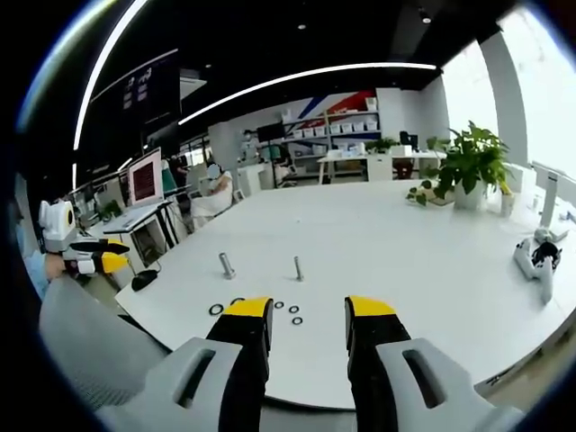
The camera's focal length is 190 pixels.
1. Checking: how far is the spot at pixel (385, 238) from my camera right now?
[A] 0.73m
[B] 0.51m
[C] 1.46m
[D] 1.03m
B
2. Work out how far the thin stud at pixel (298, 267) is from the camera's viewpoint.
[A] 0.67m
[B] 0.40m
B
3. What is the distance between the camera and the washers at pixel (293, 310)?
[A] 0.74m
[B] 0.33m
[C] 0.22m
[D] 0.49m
B
